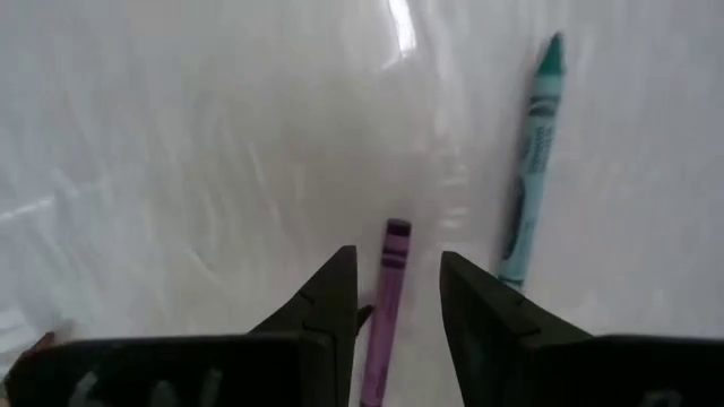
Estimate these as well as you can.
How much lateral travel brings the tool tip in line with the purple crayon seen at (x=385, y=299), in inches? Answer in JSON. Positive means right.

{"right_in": -0.2}

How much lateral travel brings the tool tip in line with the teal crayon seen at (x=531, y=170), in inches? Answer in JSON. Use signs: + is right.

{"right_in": 1.7}

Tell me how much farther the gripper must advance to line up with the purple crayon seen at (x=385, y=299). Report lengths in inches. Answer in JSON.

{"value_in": 0.4}

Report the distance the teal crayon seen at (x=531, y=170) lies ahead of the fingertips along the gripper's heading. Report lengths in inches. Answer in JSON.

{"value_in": 0.9}

